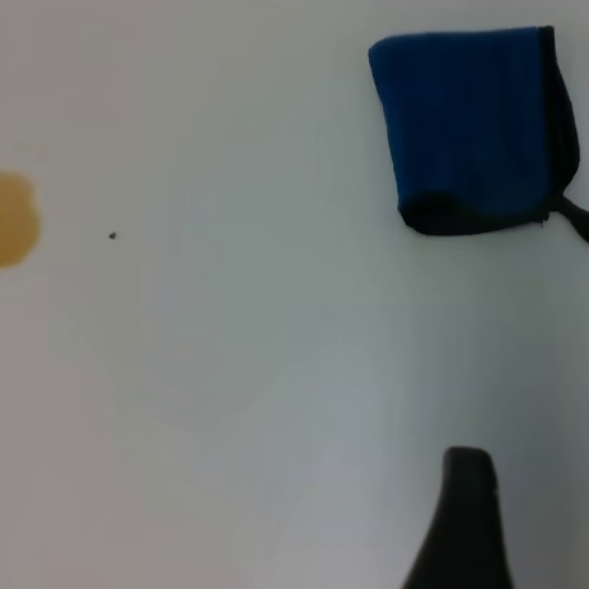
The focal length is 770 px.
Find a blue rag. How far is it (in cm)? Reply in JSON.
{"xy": [480, 121], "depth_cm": 45.5}
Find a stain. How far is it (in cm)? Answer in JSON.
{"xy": [8, 213], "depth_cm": 46.5}
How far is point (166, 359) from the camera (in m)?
0.445
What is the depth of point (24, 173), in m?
0.470
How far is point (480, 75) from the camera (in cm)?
46.2
